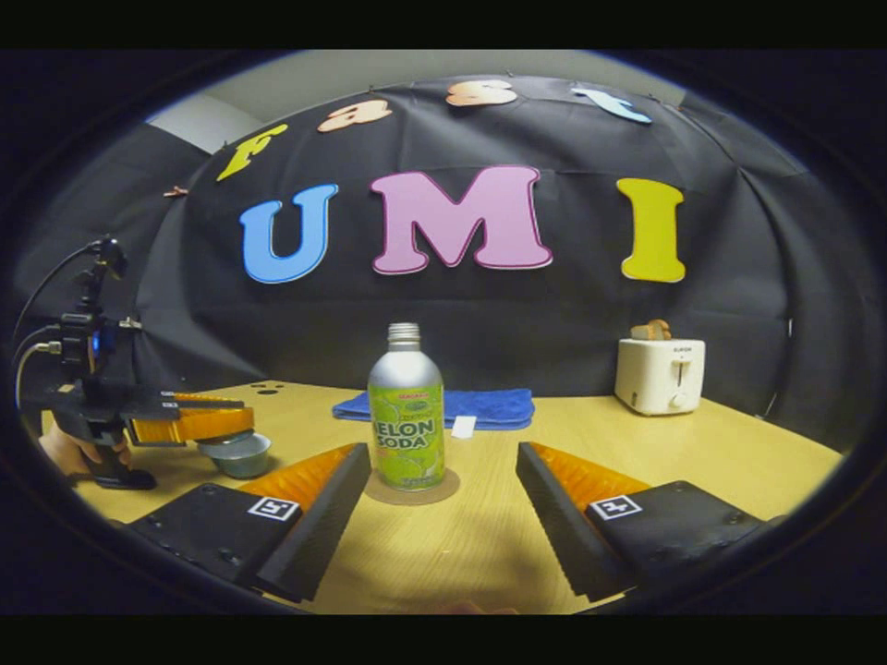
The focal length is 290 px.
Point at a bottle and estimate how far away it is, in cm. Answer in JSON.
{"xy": [407, 393], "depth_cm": 23.3}
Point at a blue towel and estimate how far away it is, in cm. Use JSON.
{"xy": [501, 409], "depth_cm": 45.9}
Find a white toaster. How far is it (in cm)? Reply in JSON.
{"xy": [661, 363], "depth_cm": 37.8}
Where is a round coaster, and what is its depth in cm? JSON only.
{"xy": [378, 490], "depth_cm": 24.1}
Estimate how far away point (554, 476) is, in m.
0.11
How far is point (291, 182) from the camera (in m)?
0.56
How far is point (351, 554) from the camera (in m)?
0.15
